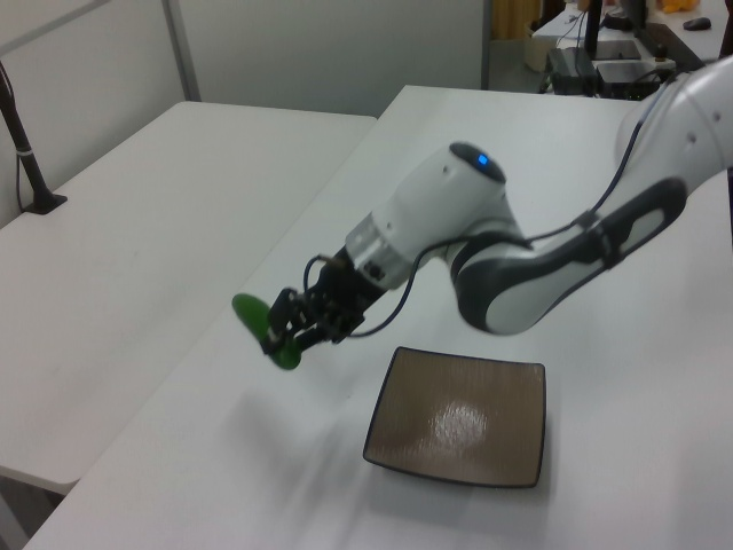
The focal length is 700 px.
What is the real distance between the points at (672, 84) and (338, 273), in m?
0.410
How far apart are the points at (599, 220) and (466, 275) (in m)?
0.144
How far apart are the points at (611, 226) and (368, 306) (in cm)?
28.3
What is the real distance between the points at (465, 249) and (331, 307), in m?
0.180
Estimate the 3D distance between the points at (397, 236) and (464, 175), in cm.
9.7
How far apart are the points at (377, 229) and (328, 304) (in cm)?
12.0
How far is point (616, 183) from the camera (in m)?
0.716
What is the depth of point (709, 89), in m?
0.709
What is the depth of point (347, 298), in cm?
79.7
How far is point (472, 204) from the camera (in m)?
0.729
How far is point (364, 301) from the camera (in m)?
0.804
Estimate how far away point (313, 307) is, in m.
0.816
